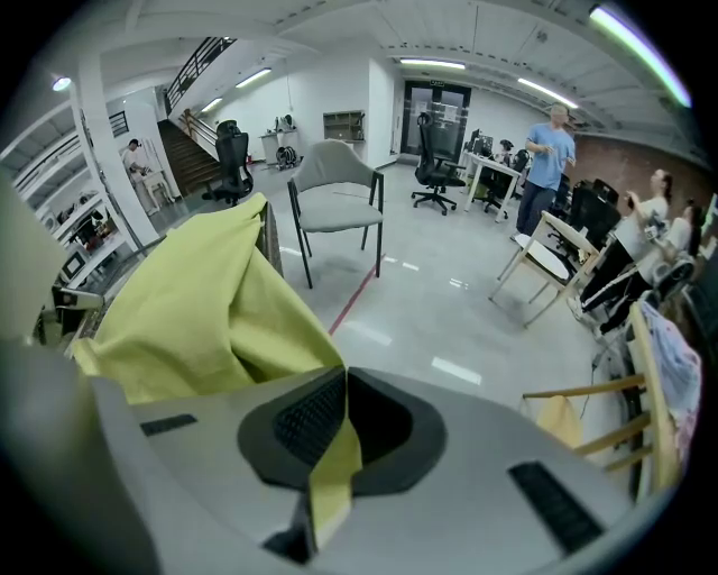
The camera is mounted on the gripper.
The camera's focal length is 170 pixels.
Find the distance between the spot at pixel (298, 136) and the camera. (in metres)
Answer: 3.040m
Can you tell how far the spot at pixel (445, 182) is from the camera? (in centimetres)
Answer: 162.9cm
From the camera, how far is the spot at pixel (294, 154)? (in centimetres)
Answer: 277.4cm
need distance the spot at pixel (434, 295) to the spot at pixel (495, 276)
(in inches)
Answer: 27.6in
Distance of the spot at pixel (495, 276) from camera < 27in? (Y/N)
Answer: N
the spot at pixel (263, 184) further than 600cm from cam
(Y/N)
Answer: N
